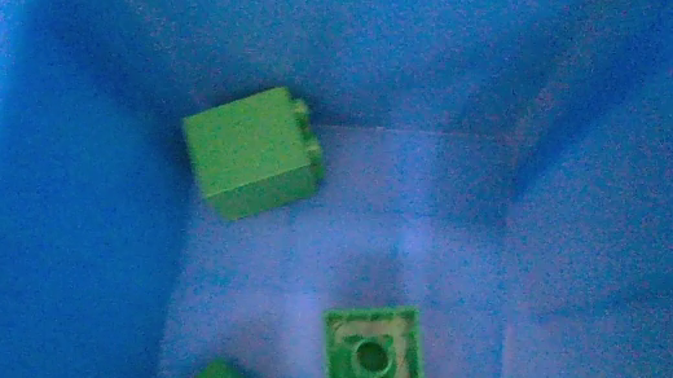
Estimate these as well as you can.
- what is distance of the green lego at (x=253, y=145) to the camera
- About 174 mm
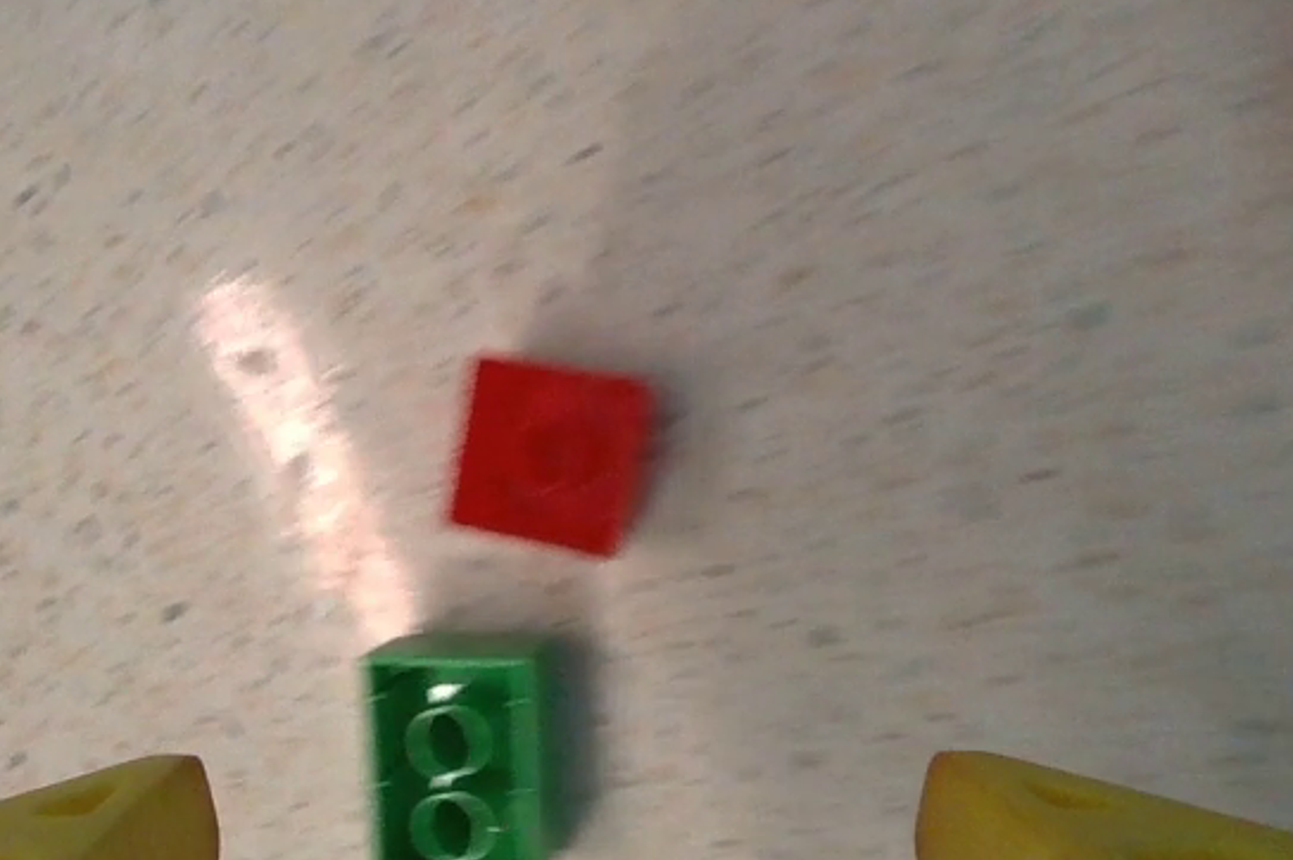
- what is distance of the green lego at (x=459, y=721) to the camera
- About 174 mm
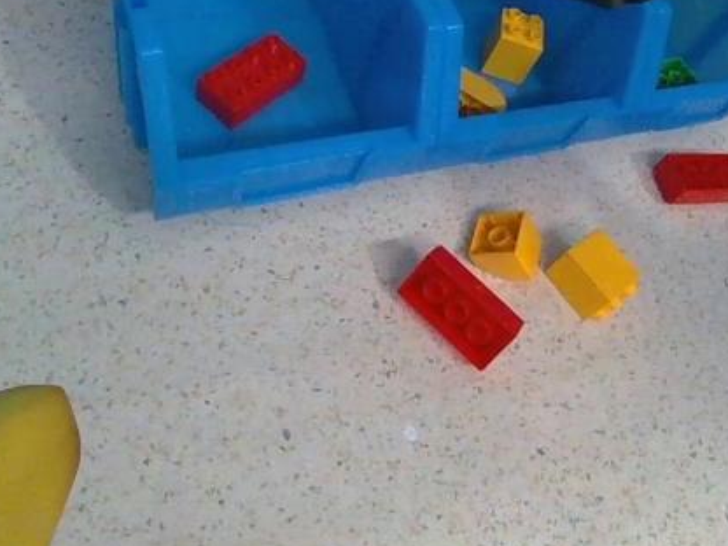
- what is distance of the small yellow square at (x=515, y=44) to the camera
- About 473 mm
